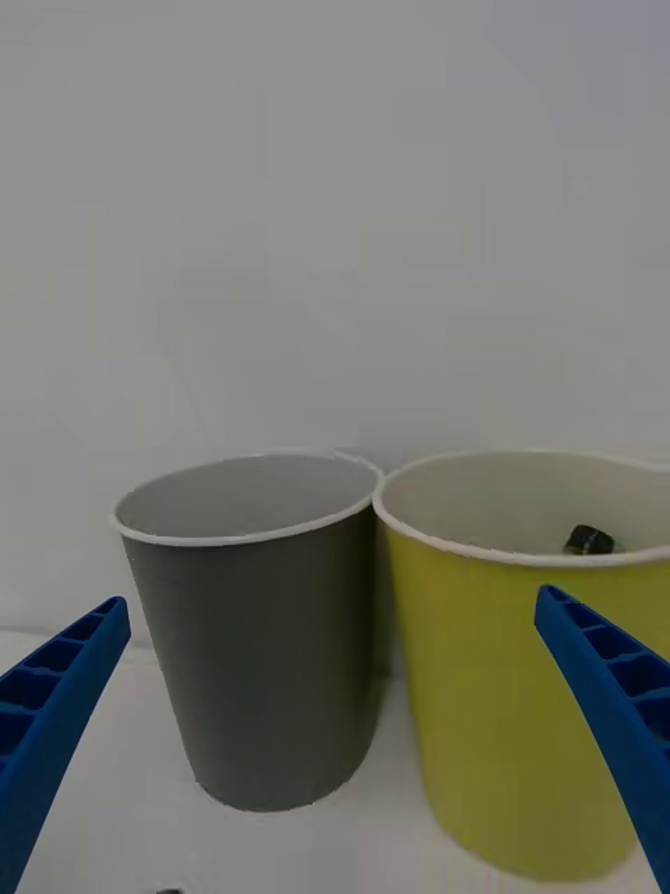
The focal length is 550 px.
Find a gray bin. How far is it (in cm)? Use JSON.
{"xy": [257, 606], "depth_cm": 34.3}
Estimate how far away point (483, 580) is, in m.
0.28
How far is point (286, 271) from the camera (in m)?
0.46
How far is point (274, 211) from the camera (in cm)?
45.3
